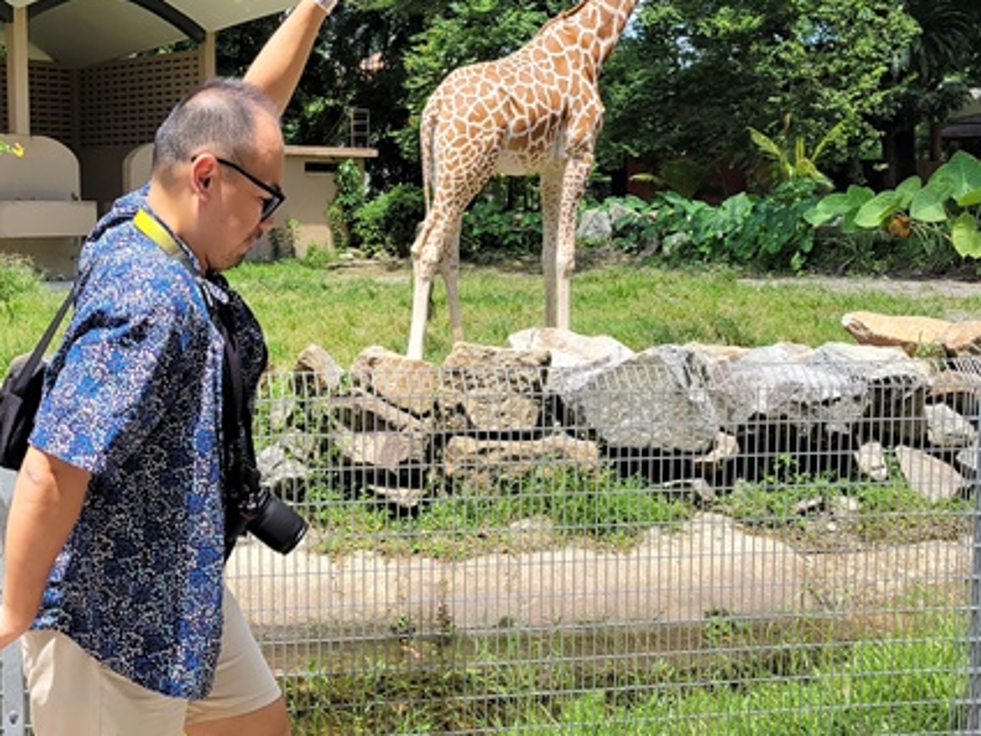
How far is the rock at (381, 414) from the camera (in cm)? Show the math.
Opposite edges: (338, 418), (430, 421)
Actual span: about 27.4 cm
Span in pixels = sqrt((430 - 338)^2 + (421 - 418)^2) = 92 px
Focal length: about 1320 px
Distance from the camera = focal length * actual span / span in pixels = 1320 * 27.4 / 92 = 393.1 cm
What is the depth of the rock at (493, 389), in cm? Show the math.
Opposite edges: (439, 389), (544, 389)
Actual span: about 31.6 cm
Span in pixels = 544 - 439 = 105 px
Distance from the camera = focal length * actual span / span in pixels = 1320 * 31.6 / 105 = 397.3 cm
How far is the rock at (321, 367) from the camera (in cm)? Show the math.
Opposite edges: (310, 343), (310, 396)
Actual span: about 14.8 cm
Span in pixels = 396 - 343 = 53 px
Distance from the camera = focal length * actual span / span in pixels = 1320 * 14.8 / 53 = 368.6 cm
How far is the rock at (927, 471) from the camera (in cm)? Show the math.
Opposite edges: (896, 449), (962, 491)
Actual span: about 23.4 cm
Span in pixels = sqrt((962 - 896)^2 + (491 - 449)^2) = 78 px
Distance from the camera = focal length * actual span / span in pixels = 1320 * 23.4 / 78 = 396.0 cm
